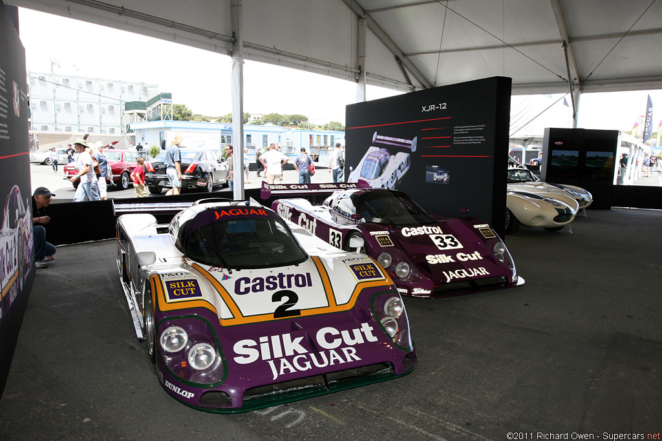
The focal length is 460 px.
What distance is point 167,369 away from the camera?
2691 millimetres

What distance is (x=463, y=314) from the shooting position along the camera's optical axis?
14.4ft

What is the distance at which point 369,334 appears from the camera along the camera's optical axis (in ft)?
9.99

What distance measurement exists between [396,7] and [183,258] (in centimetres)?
1155

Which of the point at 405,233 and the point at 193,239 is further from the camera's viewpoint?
the point at 405,233

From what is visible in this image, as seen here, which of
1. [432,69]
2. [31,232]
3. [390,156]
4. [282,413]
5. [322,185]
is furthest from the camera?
[432,69]

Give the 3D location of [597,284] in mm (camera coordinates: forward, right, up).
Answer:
(5496, 3198, -768)

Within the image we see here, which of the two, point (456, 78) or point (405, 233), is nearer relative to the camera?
point (405, 233)

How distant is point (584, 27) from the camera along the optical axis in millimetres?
12250

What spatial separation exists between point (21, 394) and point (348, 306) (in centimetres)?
214

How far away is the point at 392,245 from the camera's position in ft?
16.0

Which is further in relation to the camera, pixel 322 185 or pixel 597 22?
pixel 597 22

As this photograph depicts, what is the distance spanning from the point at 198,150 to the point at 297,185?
6.32 meters

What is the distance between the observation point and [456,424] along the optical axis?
2568mm

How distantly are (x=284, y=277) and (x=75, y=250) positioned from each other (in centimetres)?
502

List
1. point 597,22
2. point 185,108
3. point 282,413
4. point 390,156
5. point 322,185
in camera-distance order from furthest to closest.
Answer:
point 185,108, point 597,22, point 390,156, point 322,185, point 282,413

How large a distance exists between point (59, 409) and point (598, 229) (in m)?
10.0

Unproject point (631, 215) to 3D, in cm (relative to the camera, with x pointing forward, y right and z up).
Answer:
(1166, 766, 12)

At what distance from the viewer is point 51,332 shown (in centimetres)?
386

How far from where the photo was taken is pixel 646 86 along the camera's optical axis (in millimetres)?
13453

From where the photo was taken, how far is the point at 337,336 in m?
2.97

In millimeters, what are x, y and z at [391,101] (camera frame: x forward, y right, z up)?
(9703, 1280, 2518)

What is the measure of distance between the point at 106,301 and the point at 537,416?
4.03 metres
